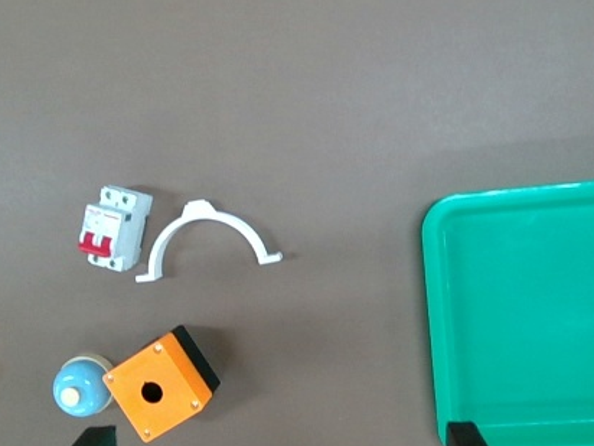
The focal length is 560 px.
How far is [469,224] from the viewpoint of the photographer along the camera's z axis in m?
0.537

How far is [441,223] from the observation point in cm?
52.4

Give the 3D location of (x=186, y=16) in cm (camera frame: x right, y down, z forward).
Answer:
(-10.9, -20.5, 55.9)

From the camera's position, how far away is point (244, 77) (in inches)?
21.90

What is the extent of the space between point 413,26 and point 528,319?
1.000 feet

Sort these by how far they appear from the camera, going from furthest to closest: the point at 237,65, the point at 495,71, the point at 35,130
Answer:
the point at 35,130 > the point at 237,65 > the point at 495,71

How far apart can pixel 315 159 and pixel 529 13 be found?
9.53 inches

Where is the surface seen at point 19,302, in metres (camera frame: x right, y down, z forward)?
(-0.303, 0.087, 0.618)

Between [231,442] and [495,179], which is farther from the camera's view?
[231,442]

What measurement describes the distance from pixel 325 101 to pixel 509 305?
0.269 metres

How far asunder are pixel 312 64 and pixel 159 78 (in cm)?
15.6

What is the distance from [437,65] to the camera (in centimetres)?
52.7

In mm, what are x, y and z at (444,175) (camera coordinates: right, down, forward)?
(144, -46, 537)

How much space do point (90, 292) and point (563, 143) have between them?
50.4 centimetres

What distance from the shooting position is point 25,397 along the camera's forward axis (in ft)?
2.064

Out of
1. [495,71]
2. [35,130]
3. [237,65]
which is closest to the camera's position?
[495,71]

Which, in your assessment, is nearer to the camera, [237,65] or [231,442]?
[237,65]

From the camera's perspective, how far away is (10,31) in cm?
58.8

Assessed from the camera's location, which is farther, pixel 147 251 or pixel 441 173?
pixel 147 251

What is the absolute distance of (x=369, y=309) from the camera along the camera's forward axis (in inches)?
22.08

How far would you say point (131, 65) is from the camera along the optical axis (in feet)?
1.878

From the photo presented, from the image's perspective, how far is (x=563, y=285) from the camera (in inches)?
20.81

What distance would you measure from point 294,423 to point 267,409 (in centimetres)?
3.3
